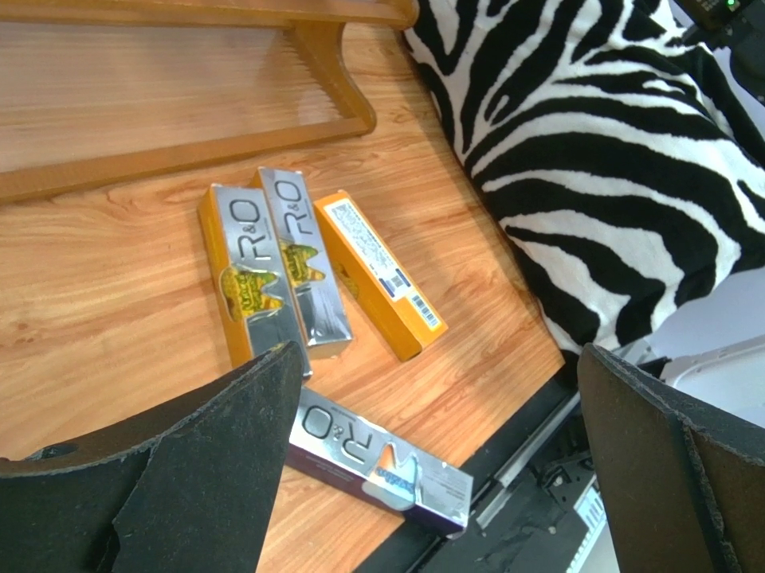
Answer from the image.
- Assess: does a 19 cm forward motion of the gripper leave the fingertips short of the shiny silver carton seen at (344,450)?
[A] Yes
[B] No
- [B]
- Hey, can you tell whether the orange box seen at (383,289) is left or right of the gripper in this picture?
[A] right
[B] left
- [B]
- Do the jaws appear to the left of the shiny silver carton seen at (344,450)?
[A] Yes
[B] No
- [B]
